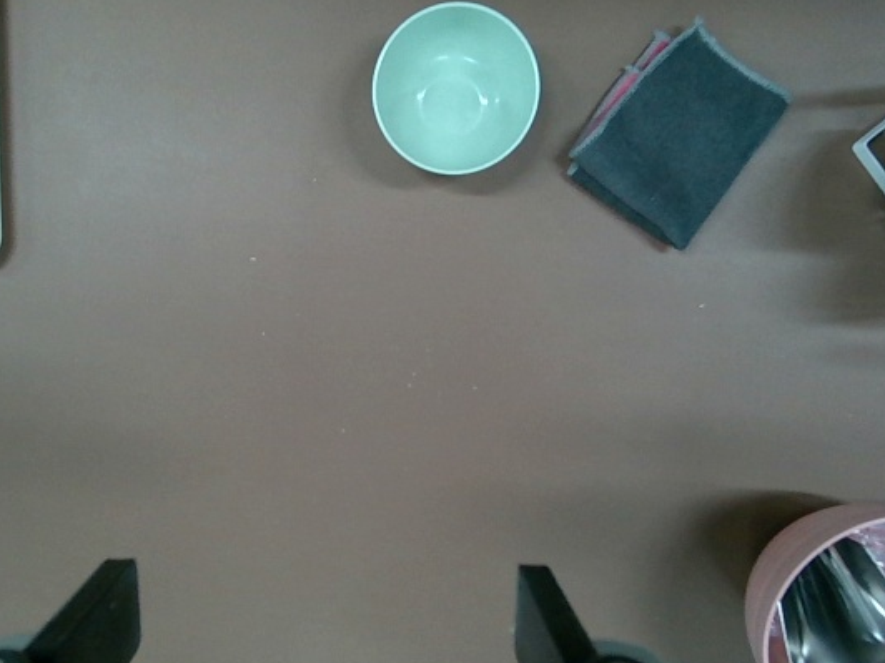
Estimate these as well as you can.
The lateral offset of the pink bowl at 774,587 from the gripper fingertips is 304 mm to the right.
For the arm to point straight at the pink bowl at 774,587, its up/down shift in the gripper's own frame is 151 mm down.
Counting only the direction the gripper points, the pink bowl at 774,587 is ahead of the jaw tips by 282 mm.
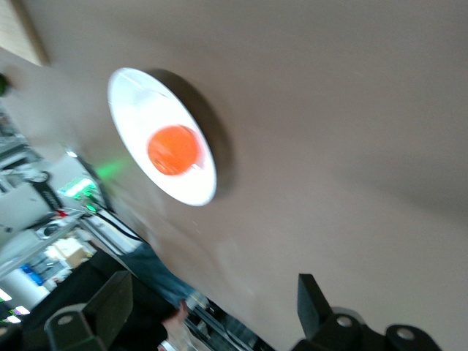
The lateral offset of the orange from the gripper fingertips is 70 mm to the left.
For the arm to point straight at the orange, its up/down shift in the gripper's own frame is 69 mm up.
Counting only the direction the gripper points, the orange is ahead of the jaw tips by 226 mm.
